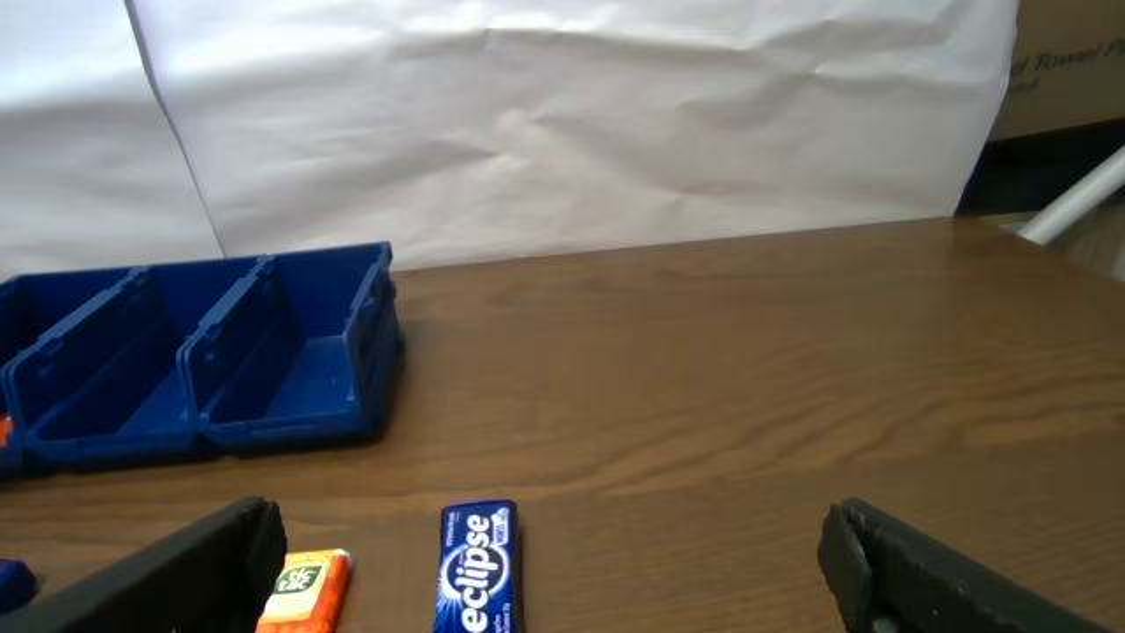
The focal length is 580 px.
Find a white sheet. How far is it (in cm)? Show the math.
Pixel: (563, 122)
Opposite edges: (183, 134), (988, 134)
Apparent size = 988 - 183 = 805 px
Real size ≈ 81.4 cm
Depth = focal length × real size / apparent size = 580 × 81.4 / 805 = 58.6 cm
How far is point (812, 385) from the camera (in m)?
0.407
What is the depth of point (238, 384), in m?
0.380
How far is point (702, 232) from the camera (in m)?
0.640
